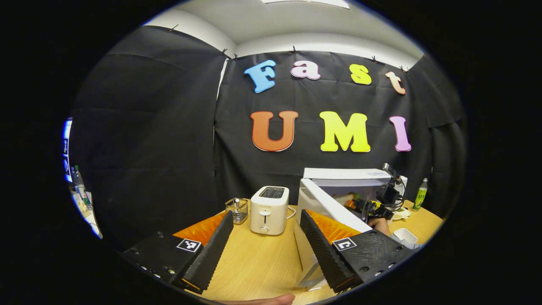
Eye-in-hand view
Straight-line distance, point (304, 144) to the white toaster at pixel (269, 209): 20.0 inches.
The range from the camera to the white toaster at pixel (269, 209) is 15.0 inches.
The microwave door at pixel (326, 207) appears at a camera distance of 7.4 inches.
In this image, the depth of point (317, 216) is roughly 5.0 inches.
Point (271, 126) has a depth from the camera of 32.0 inches.
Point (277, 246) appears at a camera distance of 13.0 inches.
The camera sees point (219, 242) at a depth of 3.5 inches.
